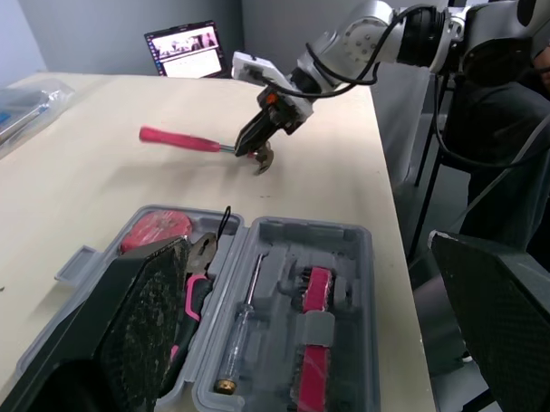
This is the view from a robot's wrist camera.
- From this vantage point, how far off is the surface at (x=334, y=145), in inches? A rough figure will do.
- The surface at (x=334, y=145) has a depth from the camera of 20 in.
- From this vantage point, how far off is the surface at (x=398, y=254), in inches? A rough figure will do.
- The surface at (x=398, y=254) has a depth from the camera of 13 in.
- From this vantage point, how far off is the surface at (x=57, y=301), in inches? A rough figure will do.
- The surface at (x=57, y=301) has a depth from the camera of 12 in.
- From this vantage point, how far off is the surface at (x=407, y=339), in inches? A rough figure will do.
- The surface at (x=407, y=339) has a depth from the camera of 10 in.
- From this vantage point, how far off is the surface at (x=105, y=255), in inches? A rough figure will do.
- The surface at (x=105, y=255) has a depth from the camera of 13 in.
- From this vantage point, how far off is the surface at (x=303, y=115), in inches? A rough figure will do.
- The surface at (x=303, y=115) has a depth from the camera of 17 in.
